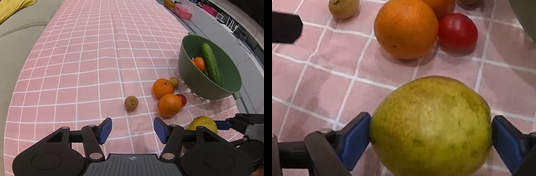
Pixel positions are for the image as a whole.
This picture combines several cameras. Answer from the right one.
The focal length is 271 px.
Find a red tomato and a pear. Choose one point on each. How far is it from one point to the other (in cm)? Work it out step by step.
Red tomato: pixel (458, 32), depth ≈ 19.5 cm
Pear: pixel (431, 134), depth ≈ 10.8 cm
Gap across the image ≈ 5.3 cm
Depth gap = 19.5 - 10.8 = 8.7 cm
Total distance = √(gap across the image² + depth gap²) = √(5.3² + 8.7²) = 10.2 cm
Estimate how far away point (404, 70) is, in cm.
20.7
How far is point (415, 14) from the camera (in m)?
0.179
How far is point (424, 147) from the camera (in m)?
0.107
